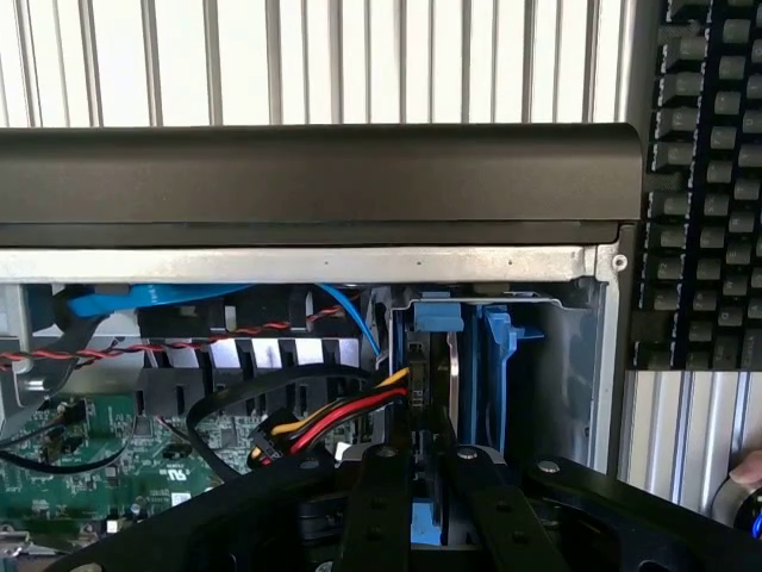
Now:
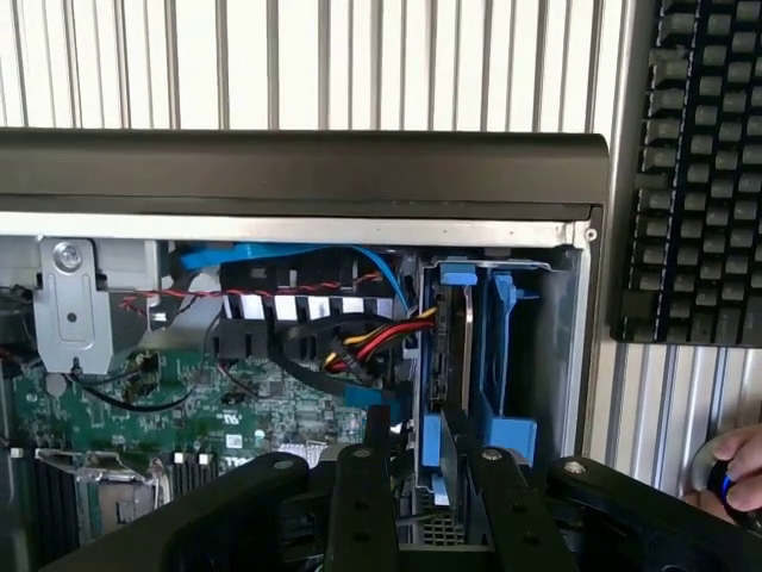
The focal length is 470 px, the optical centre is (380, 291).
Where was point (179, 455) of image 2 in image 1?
[112, 523]
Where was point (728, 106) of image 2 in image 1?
[752, 92]
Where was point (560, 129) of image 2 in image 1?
[554, 123]
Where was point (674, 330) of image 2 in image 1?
[694, 356]
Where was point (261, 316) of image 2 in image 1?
[194, 364]
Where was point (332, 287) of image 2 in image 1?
[280, 328]
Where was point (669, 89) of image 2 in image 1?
[683, 73]
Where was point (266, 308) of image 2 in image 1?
[200, 354]
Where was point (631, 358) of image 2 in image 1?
[641, 386]
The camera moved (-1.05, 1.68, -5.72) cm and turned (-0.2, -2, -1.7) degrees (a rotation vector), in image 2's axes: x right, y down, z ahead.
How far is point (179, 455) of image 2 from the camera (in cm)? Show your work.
In image 1: (112, 523)
Lens distortion: small
Corrected for the turn = (112, 523) rotated by (0.2, 2, 1.7) degrees = (127, 509)
Disparity in y = 509 - 455 = 54 px
Pixels from centre = 509 - 291 = 218 px
Depth = (focal length * move down - pixels from centre * move ahead) / disparity = (470 * 1.68 - 218 * (-5.72)) / 54 = (789.6 - (-1246.96)) / 54 = 2036.56 / 54 = 37.7 cm
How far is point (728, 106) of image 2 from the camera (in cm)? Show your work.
In image 1: (752, 92)
Lens distortion: small
Corrected for the turn = (752, 92) rotated by (0.2, 2, 1.7) degrees = (786, 96)
Disparity in x = 786 - 728 = 58 px
Pixels from centre = 786 - 380 = 406 px
Depth = (focal length * move right - pixels from centre * move ahead) / disparity = (470 * (-1.05) - 406 * (-5.72)) / 58 = (-493.5 - (-2322.32)) / 58 = 1828.82 / 58 = 31.5 cm
